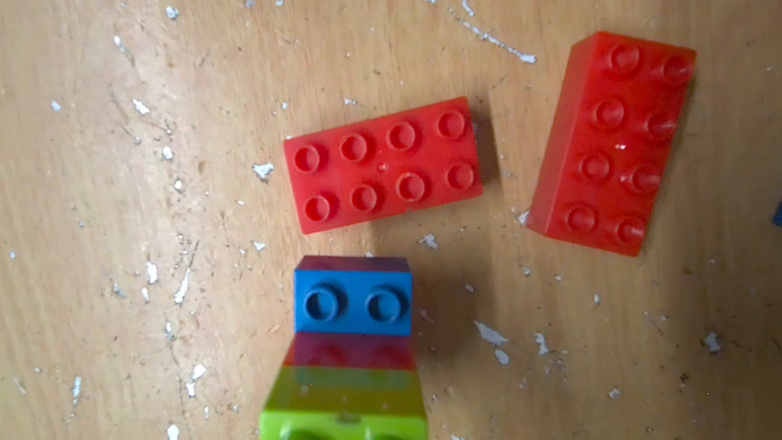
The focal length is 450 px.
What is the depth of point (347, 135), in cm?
14.8
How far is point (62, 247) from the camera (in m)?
0.19
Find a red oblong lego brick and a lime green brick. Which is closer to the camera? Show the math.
Red oblong lego brick: pixel (388, 166), depth ~ 15.2 cm
Lime green brick: pixel (343, 421), depth ~ 8.0 cm
Comparison: 8.0 < 15.2
Answer: lime green brick
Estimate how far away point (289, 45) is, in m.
0.17
